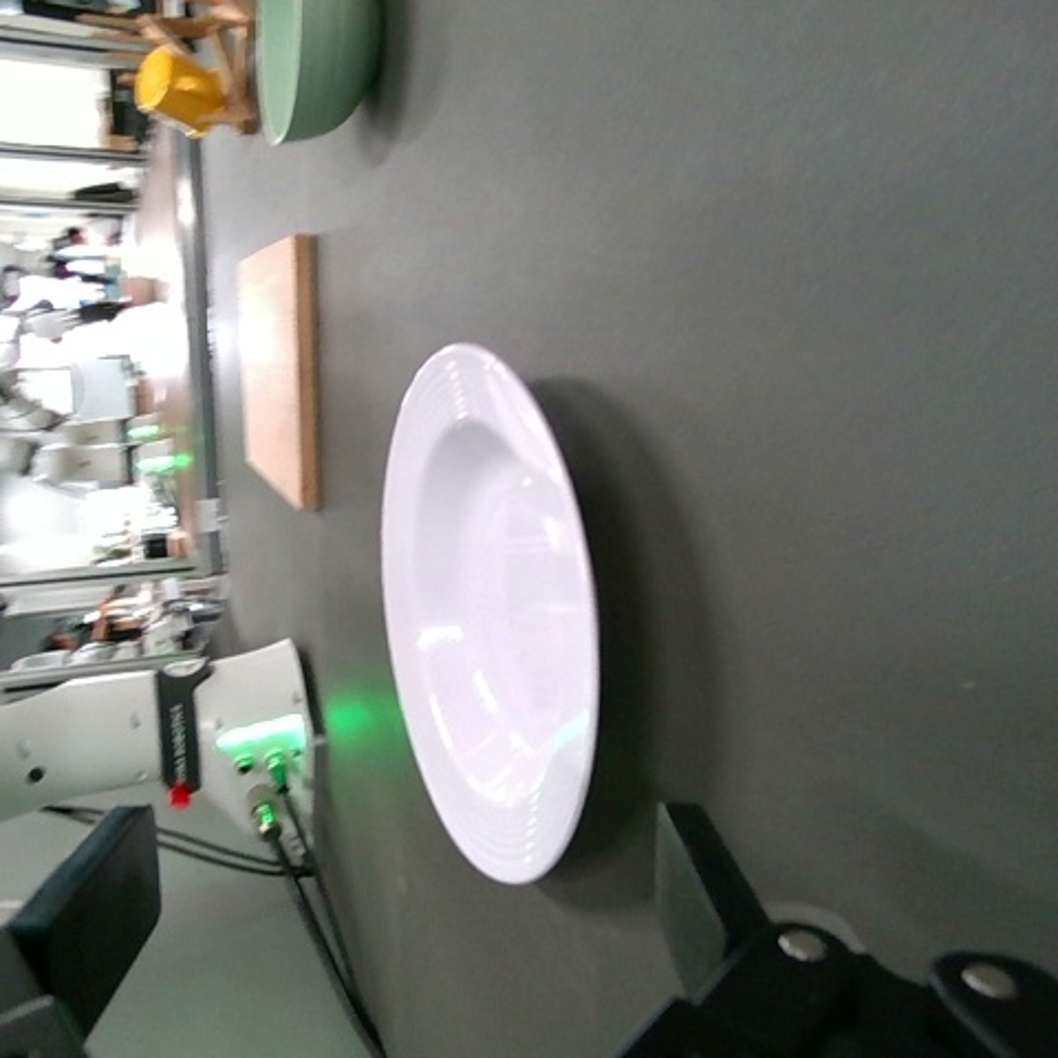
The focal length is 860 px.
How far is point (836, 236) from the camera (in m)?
0.206
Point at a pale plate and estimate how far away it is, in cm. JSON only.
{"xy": [486, 642], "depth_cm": 40.0}
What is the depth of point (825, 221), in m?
0.210
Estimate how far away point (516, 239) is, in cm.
36.5
